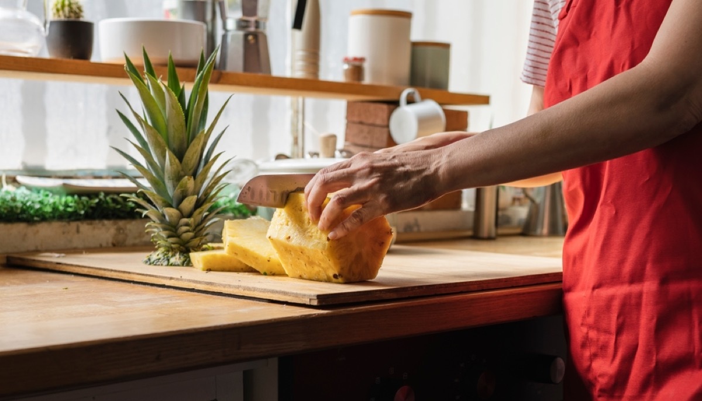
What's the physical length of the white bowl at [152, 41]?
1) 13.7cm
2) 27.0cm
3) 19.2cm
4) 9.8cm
1
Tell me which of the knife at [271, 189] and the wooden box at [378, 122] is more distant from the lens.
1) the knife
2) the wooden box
2
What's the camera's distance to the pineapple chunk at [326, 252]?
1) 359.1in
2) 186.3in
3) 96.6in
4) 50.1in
4
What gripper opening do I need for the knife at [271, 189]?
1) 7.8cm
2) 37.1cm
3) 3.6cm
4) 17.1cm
3
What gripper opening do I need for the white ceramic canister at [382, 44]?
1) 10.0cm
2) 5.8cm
1
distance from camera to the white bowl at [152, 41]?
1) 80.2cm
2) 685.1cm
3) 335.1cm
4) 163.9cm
4
